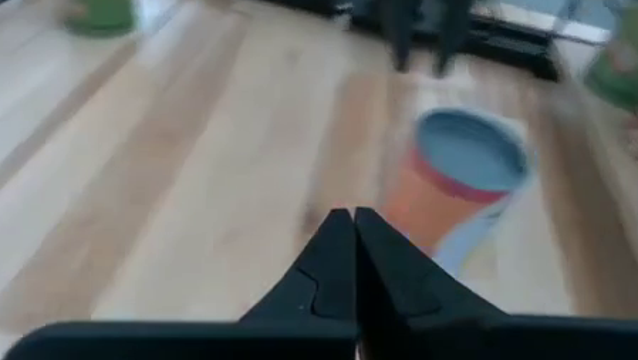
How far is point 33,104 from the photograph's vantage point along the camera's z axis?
1.068ft

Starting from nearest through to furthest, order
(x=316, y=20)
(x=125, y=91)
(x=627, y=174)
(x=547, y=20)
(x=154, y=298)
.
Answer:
(x=154, y=298) → (x=627, y=174) → (x=125, y=91) → (x=316, y=20) → (x=547, y=20)

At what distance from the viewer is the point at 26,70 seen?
35.1 centimetres

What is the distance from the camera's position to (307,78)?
1.364 feet

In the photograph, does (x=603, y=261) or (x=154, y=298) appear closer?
(x=154, y=298)

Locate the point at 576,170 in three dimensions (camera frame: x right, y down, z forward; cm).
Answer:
(21.5, -0.9, 39.5)

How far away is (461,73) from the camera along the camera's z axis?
475 mm

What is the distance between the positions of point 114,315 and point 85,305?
0.02m

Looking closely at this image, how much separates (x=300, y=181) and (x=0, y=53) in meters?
0.27

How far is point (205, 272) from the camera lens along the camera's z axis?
26.1 cm

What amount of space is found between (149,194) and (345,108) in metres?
0.18

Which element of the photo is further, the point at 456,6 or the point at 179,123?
the point at 179,123

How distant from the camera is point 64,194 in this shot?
0.909ft

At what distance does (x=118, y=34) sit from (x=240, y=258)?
0.26 meters

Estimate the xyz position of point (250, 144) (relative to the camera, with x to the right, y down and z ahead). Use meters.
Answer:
(-0.051, -0.027, 0.342)

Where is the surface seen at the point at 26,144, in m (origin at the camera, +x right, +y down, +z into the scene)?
(-0.196, -0.024, 0.299)

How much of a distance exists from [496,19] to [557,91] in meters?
0.11

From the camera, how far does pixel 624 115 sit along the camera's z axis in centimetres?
37.4

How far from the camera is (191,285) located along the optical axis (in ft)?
0.83

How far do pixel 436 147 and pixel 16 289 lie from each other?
228 millimetres

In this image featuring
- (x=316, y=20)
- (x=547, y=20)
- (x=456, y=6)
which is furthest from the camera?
(x=547, y=20)

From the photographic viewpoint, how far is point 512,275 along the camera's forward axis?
303mm

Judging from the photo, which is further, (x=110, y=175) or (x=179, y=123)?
(x=179, y=123)
